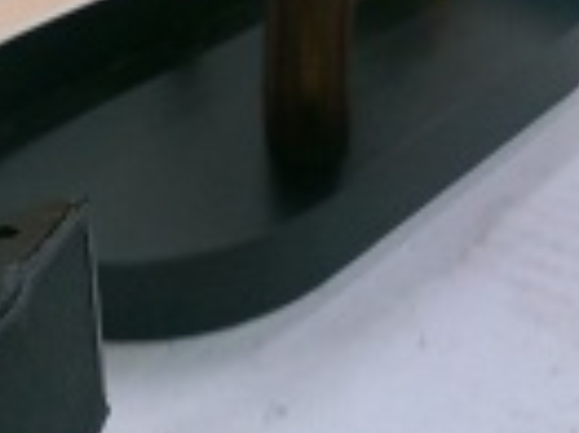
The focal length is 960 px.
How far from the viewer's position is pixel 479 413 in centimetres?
24.8

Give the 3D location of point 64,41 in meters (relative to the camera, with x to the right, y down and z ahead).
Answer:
(-0.085, -0.066, 0.371)

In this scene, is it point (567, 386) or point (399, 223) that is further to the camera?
point (399, 223)

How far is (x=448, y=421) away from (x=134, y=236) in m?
0.12

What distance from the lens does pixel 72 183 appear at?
1.101 feet

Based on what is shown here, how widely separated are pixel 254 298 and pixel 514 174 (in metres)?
0.11

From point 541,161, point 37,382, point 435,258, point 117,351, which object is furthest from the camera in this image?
point 541,161

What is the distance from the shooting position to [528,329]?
0.27 metres

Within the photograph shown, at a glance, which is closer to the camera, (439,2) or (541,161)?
(541,161)

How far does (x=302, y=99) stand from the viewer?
1.018 feet

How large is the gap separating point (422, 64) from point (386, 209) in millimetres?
113

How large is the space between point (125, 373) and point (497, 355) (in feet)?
0.34

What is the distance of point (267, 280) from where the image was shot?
0.27 meters

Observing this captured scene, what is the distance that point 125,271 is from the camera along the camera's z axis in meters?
0.26

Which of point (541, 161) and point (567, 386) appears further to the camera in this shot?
point (541, 161)

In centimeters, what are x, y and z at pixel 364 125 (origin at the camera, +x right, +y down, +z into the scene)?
(2.8, -3.3, 35.8)

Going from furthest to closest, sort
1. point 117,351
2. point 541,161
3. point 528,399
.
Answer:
point 541,161 > point 117,351 > point 528,399

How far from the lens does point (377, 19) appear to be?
428mm

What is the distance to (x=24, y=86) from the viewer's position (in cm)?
36.2

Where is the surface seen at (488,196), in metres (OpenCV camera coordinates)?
(0.067, -0.006, 0.322)

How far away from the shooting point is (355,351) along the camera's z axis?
0.27 m

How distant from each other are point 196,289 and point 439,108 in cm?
14.3

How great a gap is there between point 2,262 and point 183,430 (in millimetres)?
164
